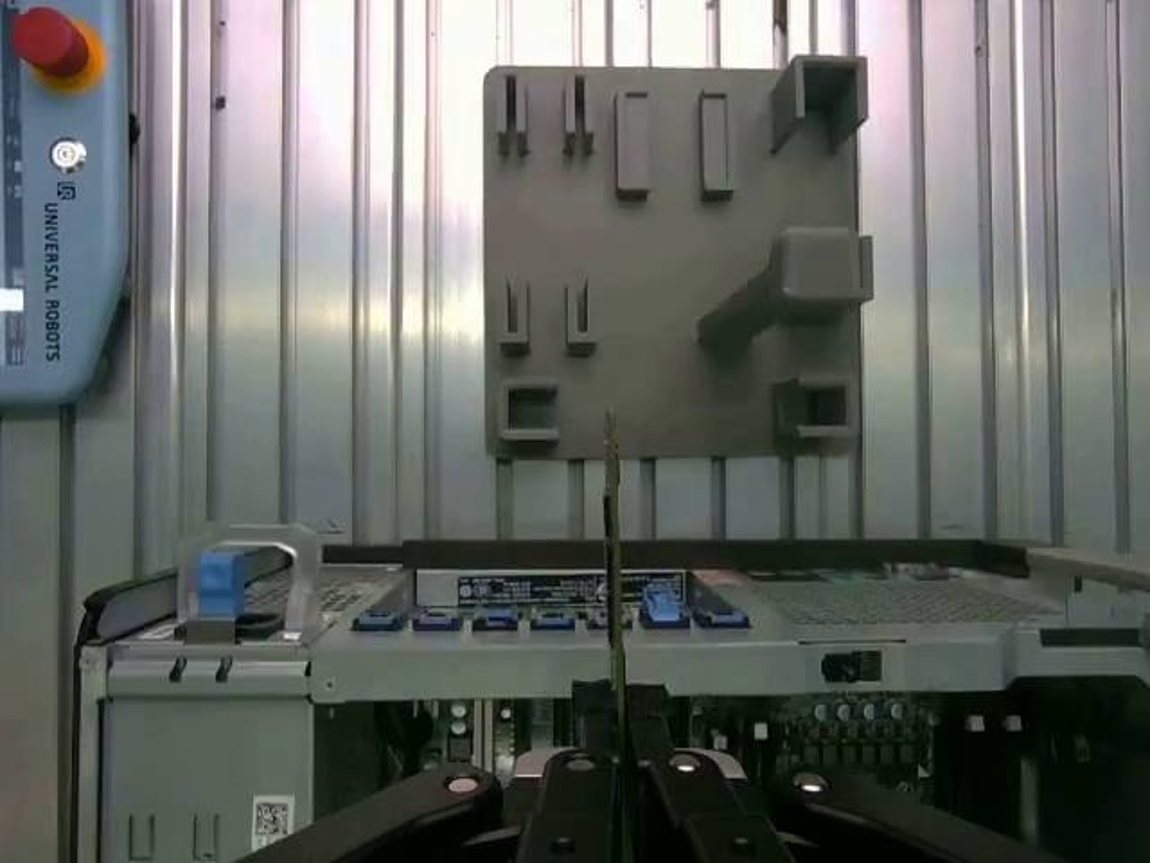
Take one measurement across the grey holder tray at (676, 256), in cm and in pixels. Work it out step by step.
Physical span ≈ 21.4 cm
Edges: (675, 70), (680, 455)
Apparent span = sqrt((680 - 675)^2 + (455 - 70)^2) = 385 px
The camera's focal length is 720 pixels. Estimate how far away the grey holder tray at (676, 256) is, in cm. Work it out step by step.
Distance = focal length * physical span / apparent span = 720 * 21.4 / 385 = 40.0 cm
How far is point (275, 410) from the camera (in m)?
0.389
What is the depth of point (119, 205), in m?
0.358
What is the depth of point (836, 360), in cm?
39.4
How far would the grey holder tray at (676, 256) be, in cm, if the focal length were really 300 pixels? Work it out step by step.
Distance = focal length * physical span / apparent span = 300 * 21.4 / 385 = 16.7 cm
